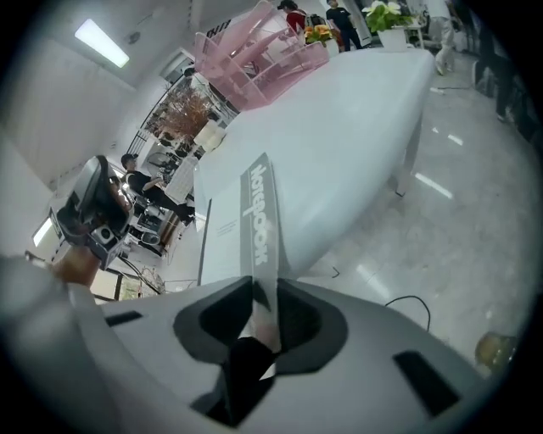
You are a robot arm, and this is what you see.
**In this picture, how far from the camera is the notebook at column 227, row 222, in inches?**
~6.9 in

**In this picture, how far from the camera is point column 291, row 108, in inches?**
~8.1 in

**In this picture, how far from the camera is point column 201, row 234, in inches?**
~8.4 in

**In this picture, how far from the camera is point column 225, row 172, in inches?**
~10.0 in

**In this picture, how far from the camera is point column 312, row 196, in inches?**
~4.4 in

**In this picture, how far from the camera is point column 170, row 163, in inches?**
~86.3 in

